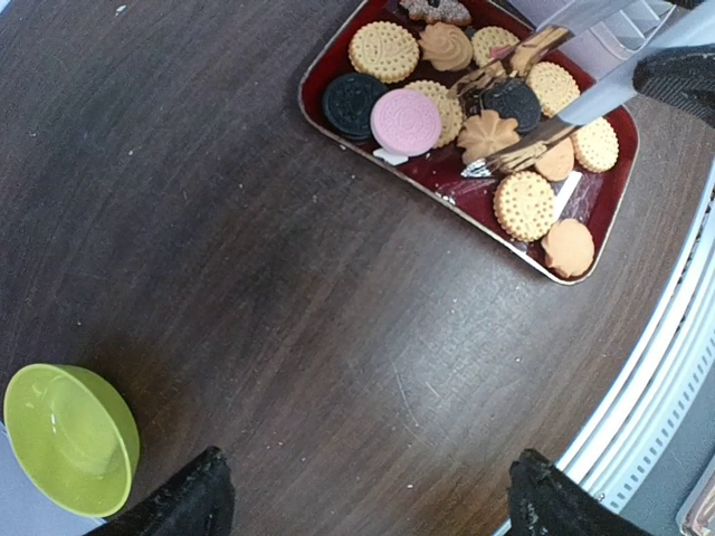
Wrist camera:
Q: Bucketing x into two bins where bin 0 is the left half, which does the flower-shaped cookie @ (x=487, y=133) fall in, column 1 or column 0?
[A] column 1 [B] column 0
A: A
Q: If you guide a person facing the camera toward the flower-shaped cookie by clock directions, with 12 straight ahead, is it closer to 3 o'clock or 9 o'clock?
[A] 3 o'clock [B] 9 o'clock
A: B
